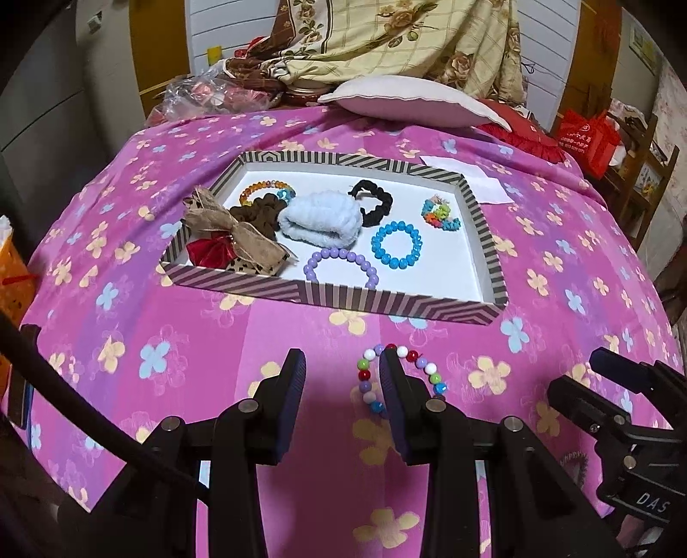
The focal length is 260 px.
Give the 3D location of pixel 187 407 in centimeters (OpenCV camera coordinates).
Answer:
(-12.7, 9.7, 17.2)

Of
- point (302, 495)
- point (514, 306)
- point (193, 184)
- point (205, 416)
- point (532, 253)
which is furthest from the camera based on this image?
point (193, 184)

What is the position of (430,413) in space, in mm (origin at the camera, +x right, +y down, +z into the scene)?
(27, 39, 74)

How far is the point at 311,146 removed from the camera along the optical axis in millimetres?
413

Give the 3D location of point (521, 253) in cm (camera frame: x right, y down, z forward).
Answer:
(23.7, -4.6, 29.4)

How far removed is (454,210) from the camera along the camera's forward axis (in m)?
0.330

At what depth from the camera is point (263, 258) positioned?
231 mm

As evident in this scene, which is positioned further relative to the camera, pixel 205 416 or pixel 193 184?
pixel 193 184

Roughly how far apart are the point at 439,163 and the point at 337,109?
0.309 m

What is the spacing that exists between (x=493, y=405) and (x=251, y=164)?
433 mm

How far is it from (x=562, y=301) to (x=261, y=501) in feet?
1.243

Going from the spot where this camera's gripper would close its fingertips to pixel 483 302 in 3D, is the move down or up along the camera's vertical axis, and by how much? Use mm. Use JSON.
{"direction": "up", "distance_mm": 23}

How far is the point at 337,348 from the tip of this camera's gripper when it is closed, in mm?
83

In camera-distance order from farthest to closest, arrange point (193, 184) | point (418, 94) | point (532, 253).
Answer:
point (418, 94), point (193, 184), point (532, 253)

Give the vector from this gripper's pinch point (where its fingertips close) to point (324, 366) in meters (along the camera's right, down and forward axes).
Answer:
(-0.015, 0.027, 0.073)

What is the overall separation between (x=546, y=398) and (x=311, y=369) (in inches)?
8.82

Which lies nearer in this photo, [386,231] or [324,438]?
[324,438]

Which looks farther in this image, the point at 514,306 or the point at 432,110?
the point at 432,110

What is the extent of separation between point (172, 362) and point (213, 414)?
6.4 centimetres

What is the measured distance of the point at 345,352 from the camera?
211 mm

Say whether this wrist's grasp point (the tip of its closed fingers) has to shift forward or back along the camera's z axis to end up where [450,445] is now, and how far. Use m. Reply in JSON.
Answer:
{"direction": "back", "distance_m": 0.072}

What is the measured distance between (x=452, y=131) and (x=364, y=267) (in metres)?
0.501

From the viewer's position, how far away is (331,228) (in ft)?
0.831

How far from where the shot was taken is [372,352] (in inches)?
8.08

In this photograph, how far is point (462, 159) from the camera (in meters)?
0.449

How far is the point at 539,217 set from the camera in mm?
354

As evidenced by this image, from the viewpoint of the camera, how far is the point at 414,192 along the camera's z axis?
1.135ft
